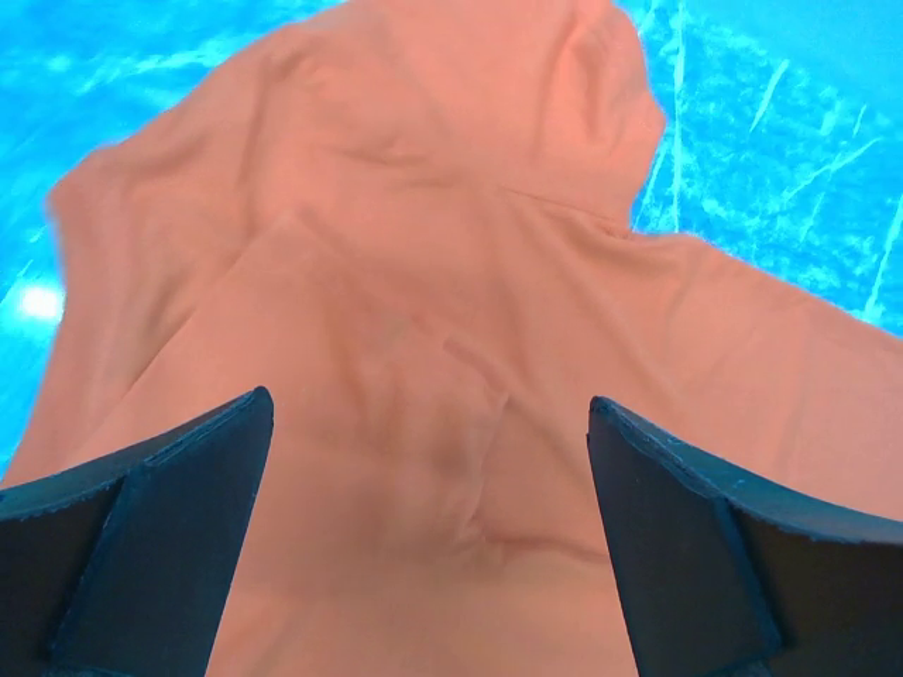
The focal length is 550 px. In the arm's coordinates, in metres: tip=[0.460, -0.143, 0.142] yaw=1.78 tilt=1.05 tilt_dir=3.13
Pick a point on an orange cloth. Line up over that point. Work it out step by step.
Orange cloth: at (371, 226)
Spot straight below the gripper: (344, 408)
Offset right in the image ≈ 0.010 m
Offset up in the image ≈ 0.091 m
Image right, in the arm's axes = (cos(yaw), sin(yaw)) = (cos(1.78), sin(1.78)) = (-0.208, 0.978)
Image up, in the arm's axes = (-sin(yaw), cos(yaw)) = (-0.978, -0.208)
Move = offset right × image right + offset up × image up = 0.010 × (-0.208, 0.978) + 0.091 × (-0.978, -0.208) = (-0.091, -0.009) m
Goal = tip + move = (0.460, -0.143) + (-0.091, -0.009) = (0.369, -0.152) m
Length of the move = √((-0.091)² + (-0.009)²) = 0.091 m
Lined up before moving (within 0.02 m)? 0.091 ≥ 0.02, so no
